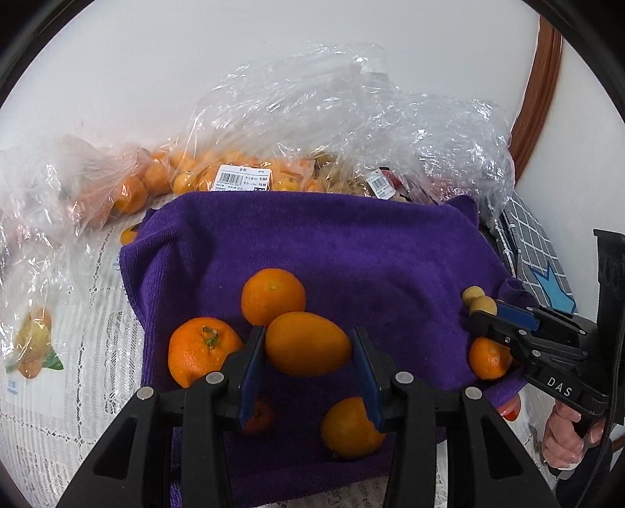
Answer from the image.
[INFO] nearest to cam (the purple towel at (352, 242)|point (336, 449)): Point (336, 449).
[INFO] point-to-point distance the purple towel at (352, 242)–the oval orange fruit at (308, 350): 146 mm.
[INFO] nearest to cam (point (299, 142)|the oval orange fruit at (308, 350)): The oval orange fruit at (308, 350).
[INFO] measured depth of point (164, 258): 132 mm.
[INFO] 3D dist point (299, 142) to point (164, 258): 205 mm.
